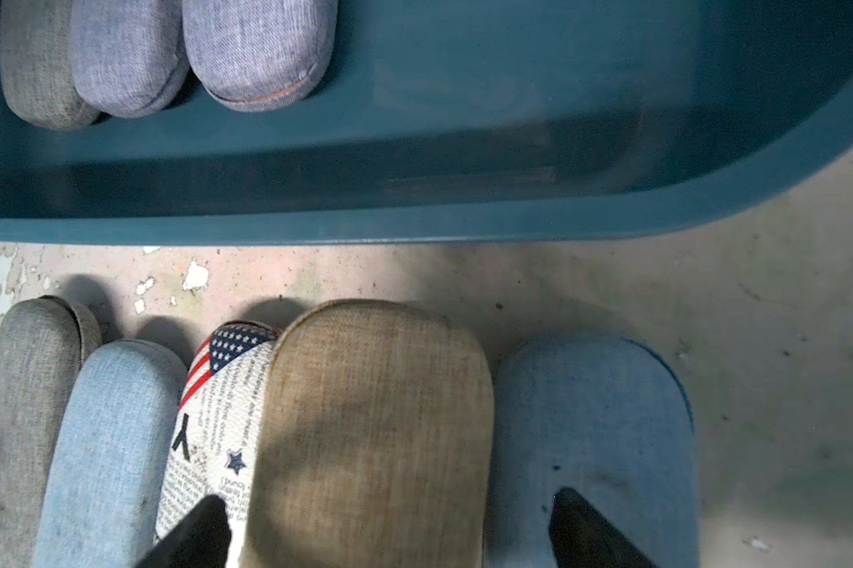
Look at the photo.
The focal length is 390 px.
The gripper-frame move from the fingertips to the tan case seen at 379,406 is 0.00 m left, 0.02 m up and 0.01 m forward.
